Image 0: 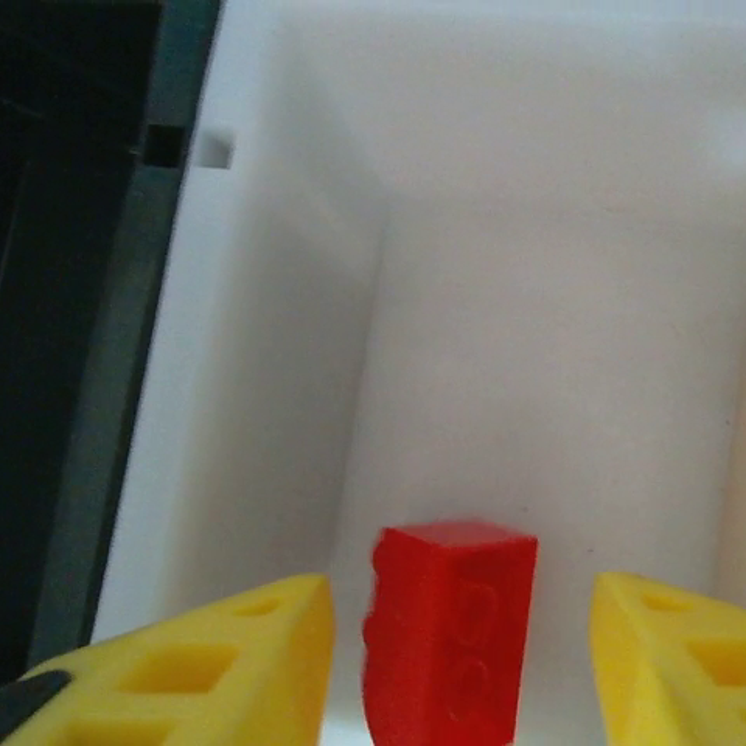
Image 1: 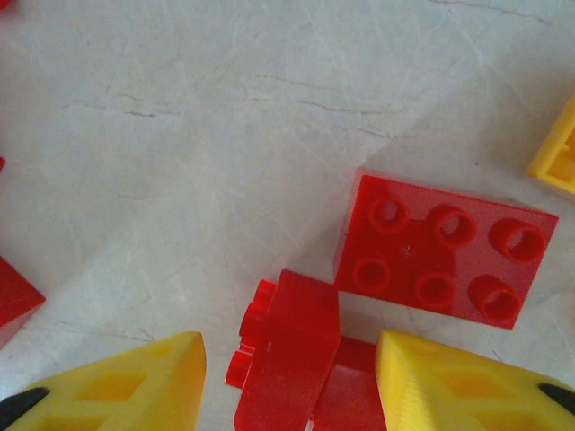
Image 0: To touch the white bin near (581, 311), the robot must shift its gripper 33mm to the right, 17mm up and 83mm forward.
